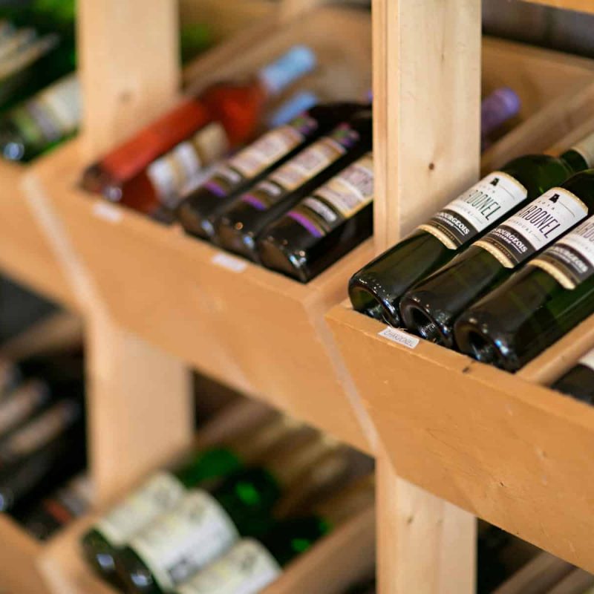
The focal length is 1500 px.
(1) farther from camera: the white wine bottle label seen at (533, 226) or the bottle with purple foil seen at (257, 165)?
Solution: The bottle with purple foil.
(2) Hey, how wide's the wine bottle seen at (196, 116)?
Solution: 0.07m.
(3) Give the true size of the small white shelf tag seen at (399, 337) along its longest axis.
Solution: 0.03m.
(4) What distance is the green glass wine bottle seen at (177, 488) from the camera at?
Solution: 1.66m.
